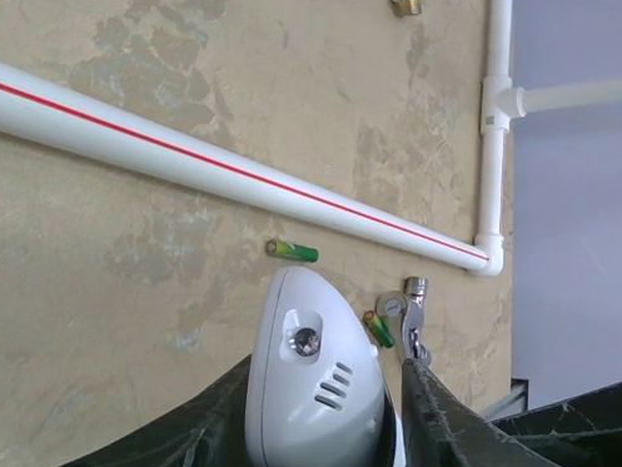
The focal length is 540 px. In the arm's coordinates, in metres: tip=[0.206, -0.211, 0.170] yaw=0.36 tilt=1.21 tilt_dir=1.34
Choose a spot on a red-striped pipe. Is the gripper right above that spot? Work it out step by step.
Red-striped pipe: at (139, 138)
Spot straight below the gripper: (51, 341)
Gap right in the image ≈ 0.021 m
Gap up in the image ≈ 0.090 m
Image right, in the arm's axes = (cos(yaw), sin(yaw)) = (cos(0.36), sin(0.36)) = (0.936, 0.352)
Image up, in the arm's axes = (-sin(yaw), cos(yaw)) = (-0.352, 0.936)
Move = gap right × image right + gap up × image up = 0.021 × (0.936, 0.352) + 0.090 × (-0.352, 0.936) = (-0.012, 0.092) m
Target = tip + move = (0.206, -0.211) + (-0.012, 0.092) = (0.194, -0.119) m
Distance to move = √((-0.012)² + 0.092²) = 0.093 m
Lined up (within 0.02 m)? 0.093 ≥ 0.02, so no
